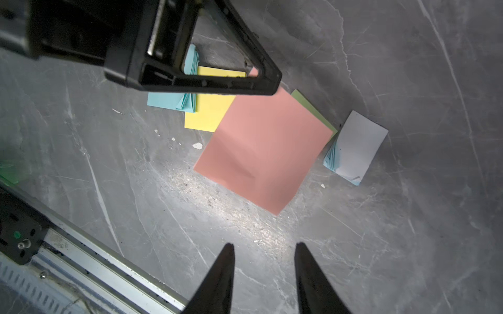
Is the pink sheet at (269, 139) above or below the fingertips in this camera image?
Above
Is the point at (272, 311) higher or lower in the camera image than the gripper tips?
Lower
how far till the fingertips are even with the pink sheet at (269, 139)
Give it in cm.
5.1 centimetres
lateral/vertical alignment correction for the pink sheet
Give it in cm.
Right 0.6 centimetres, then up 4.1 centimetres
